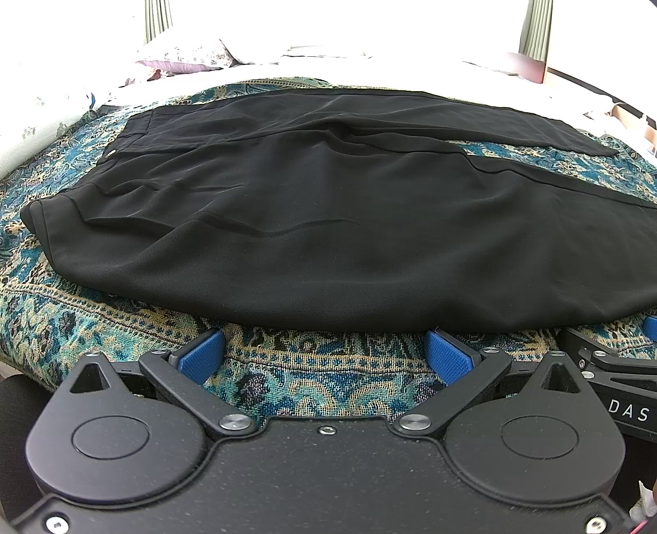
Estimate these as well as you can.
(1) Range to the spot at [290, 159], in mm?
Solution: 268 mm
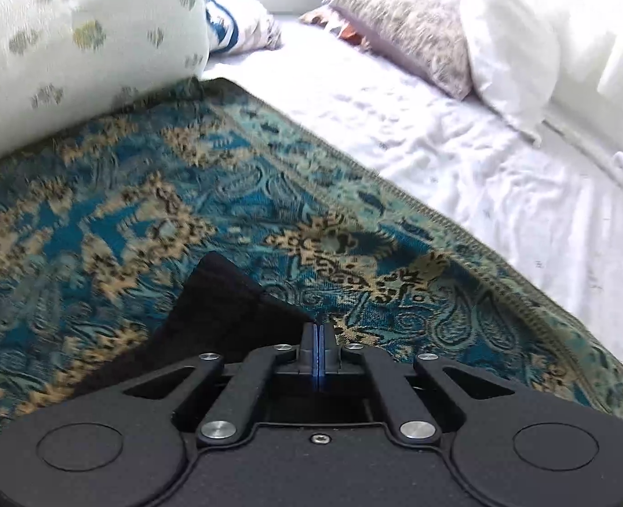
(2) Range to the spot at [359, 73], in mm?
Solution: 604 mm
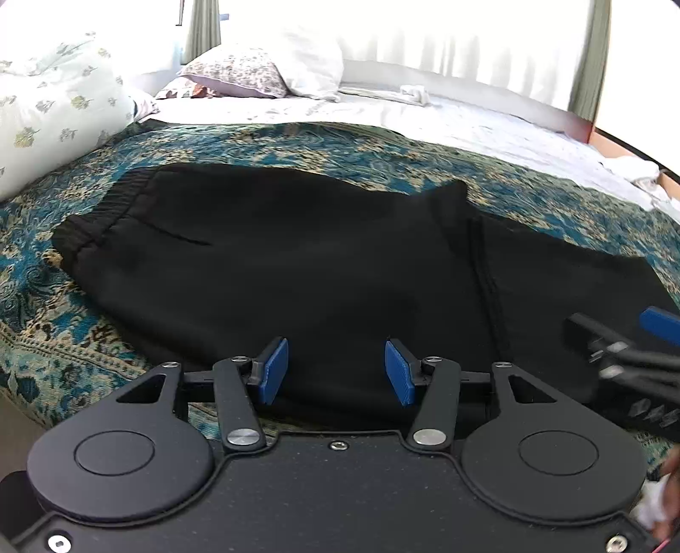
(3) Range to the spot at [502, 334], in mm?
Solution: 178 mm
